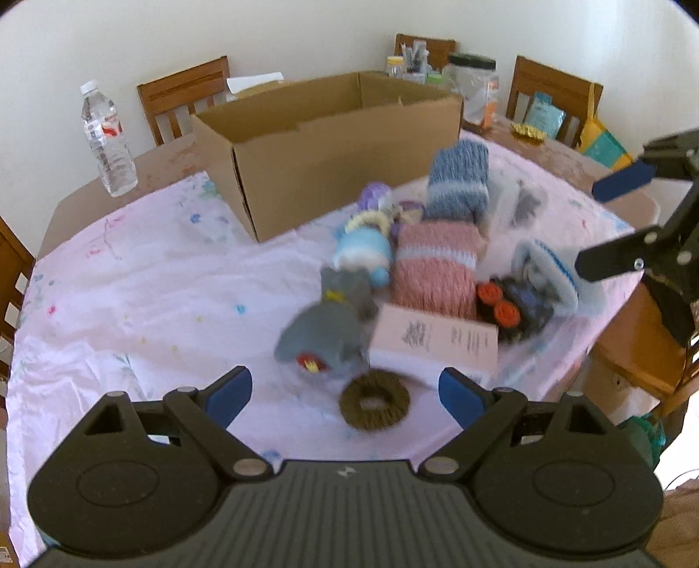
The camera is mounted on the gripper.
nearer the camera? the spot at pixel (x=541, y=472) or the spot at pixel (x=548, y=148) The spot at pixel (x=541, y=472)
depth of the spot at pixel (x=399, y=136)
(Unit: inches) Approx. 12.6 in
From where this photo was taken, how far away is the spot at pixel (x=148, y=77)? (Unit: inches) Approx. 35.5 in
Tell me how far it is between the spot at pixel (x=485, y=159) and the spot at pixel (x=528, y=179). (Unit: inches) Approx. 8.0 in
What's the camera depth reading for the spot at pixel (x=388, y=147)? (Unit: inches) Approx. 12.7 in
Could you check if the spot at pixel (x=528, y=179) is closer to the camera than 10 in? No
